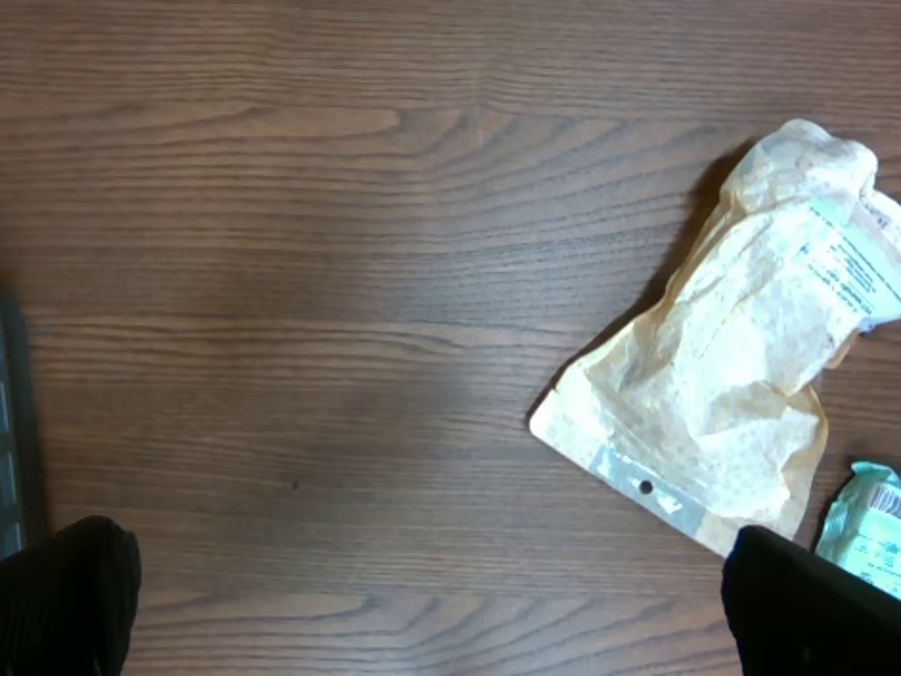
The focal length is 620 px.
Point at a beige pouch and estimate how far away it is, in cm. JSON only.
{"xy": [683, 410], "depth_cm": 33.1}
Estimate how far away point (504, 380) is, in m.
0.36
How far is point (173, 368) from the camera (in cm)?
36.1
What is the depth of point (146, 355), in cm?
36.0
